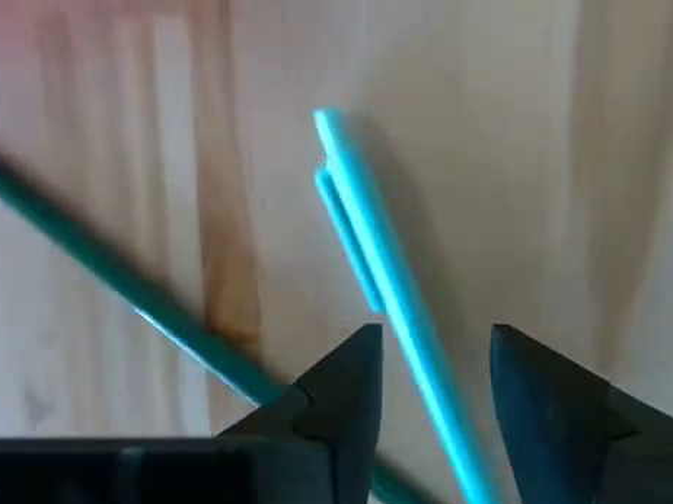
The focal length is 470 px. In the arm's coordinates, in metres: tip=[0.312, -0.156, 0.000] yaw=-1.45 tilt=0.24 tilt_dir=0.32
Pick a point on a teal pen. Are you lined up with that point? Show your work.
Teal pen: at (398, 315)
Going straight down, the gripper lands at: (442, 336)
Error right in the image ≈ -0.011 m
Error up in the image ≈ 0.005 m
Image right, in the arm's axes = (cos(yaw), sin(yaw)) = (cos(-1.45), sin(-1.45)) = (0.121, -0.993)
Image up, in the arm's axes = (-sin(yaw), cos(yaw)) = (0.993, 0.121)
Move = error right * image right + error up * image up = -0.011 * (0.121, -0.993) + 0.005 * (0.993, 0.121) = (0.004, 0.012) m
New position = tip + move = (0.312, -0.156) + (0.004, 0.012) = (0.316, -0.144) m
Distance to move = sqrt(0.004^2 + 0.012^2) = 0.013 m
Lined up (within 0.02 m)? 0.013 < 0.02, so yes
